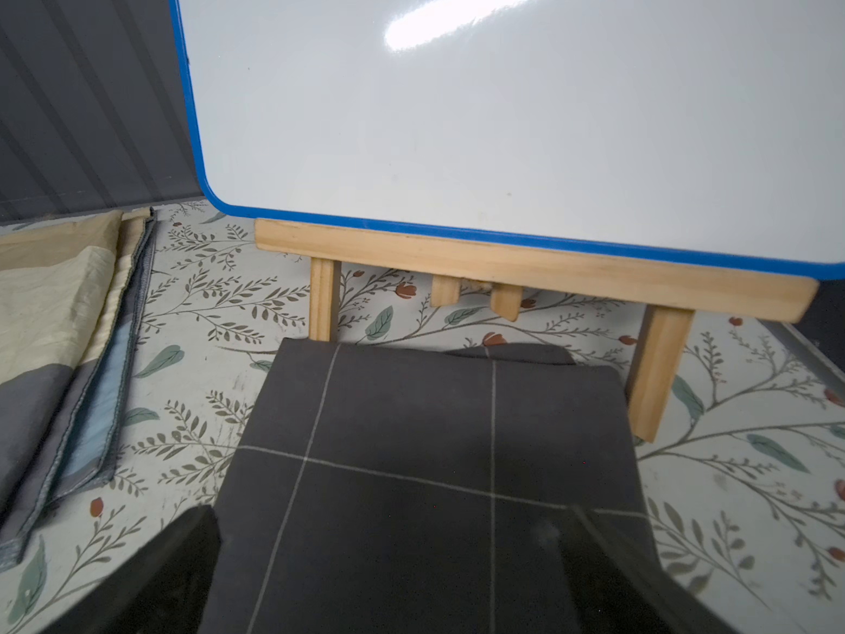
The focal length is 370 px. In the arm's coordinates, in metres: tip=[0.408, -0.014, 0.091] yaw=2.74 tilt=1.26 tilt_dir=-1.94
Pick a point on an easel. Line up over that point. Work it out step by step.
Easel: at (507, 262)
Where the gripper would land: (408, 595)
Gap right in the picture ≈ 0.045 m
Gap up in the picture ≈ 0.090 m
Picture right, in the arm's axes = (cos(yaw), sin(yaw)) = (cos(2.74), sin(2.74)) = (-0.920, 0.391)
Picture up, in the arm's axes = (-sin(yaw), cos(yaw)) = (-0.391, -0.920)
Move = gap right × picture right + gap up × picture up = 0.045 × (-0.920, 0.391) + 0.090 × (-0.391, -0.920) = (-0.077, -0.065) m
Target = tip + move = (0.408, -0.014) + (-0.077, -0.065) = (0.331, -0.079) m
Distance to move = √((-0.077)² + (-0.065)²) = 0.101 m
Lined up already (within 0.02 m)? 0.101 ≥ 0.02, so no
